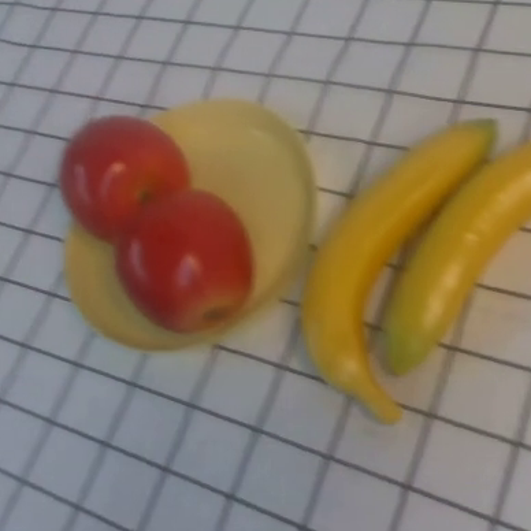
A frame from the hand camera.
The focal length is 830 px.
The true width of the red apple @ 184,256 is 3.0 in.
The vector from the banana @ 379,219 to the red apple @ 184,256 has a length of 4.5 in.
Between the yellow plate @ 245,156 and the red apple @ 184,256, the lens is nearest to the red apple.
